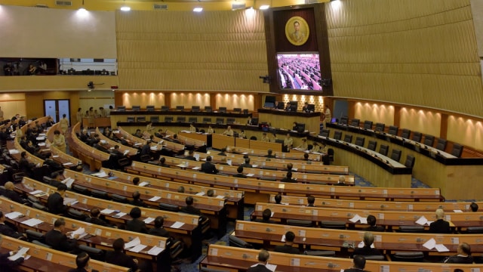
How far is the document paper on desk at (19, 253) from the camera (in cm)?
659.2
